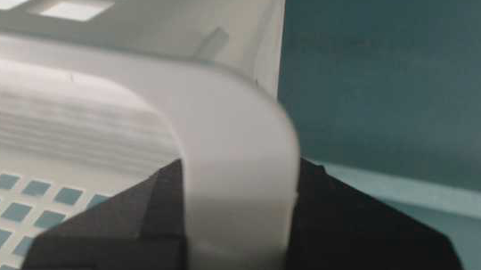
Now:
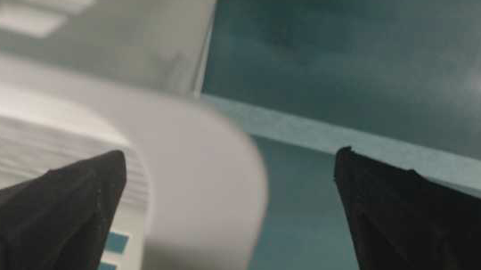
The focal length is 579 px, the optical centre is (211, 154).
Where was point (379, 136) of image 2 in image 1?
[421, 181]
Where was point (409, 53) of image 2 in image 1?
[441, 111]
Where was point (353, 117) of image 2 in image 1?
[396, 165]
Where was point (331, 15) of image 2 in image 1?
[369, 82]
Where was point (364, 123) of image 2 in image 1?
[407, 170]
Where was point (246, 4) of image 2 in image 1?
[294, 75]
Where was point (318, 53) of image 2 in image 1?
[360, 113]
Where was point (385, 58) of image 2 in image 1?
[420, 116]
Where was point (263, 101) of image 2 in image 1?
[315, 153]
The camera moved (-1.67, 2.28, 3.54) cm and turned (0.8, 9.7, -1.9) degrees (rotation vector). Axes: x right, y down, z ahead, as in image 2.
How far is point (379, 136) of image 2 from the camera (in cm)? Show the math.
In image 1: (421, 181)
Lens distortion: small
Corrected for the turn = (421, 181) rotated by (-0.8, -9.7, 1.9) degrees = (315, 193)
Shift in x = 315 - 379 = -64 px
Pixels from centre = 315 - 211 = 104 px
Depth = (focal length * move right - pixels from centre * move ahead) / shift = (579 * (-1.67) - 104 * 3.54) / (-64) = (-966.93 - 368.16) / (-64) = -1335.09 / (-64) = 20.9 cm
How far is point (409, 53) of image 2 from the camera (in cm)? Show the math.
In image 1: (441, 111)
Lens distortion: small
Corrected for the turn = (441, 111) rotated by (-0.8, -9.7, 1.9) degrees = (335, 127)
Shift in x = 335 - 409 = -74 px
Pixels from centre = 335 - 211 = 124 px
Depth = (focal length * move right - pixels from centre * move ahead) / shift = (579 * (-1.67) - 124 * 3.54) / (-74) = (-966.93 - 438.96) / (-74) = -1405.89 / (-74) = 19.0 cm
